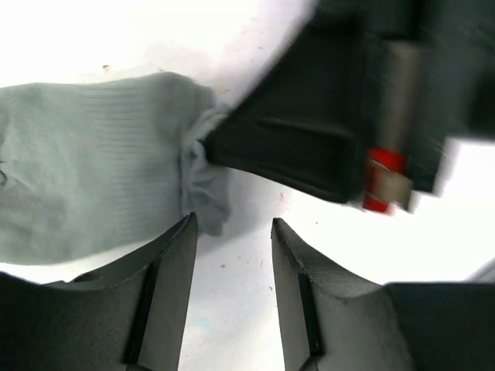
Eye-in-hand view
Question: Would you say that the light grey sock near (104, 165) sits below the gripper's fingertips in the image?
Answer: No.

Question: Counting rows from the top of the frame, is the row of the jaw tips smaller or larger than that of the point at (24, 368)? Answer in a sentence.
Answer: The row number is smaller for the jaw tips.

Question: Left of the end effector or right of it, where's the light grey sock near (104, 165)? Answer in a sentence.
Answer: To center on the light grey sock near (104, 165), the arm must translate left.

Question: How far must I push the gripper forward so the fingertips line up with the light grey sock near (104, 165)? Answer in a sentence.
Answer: Along the tool axis, the light grey sock near (104, 165) sits beyond the tool tip by 1.9 cm.

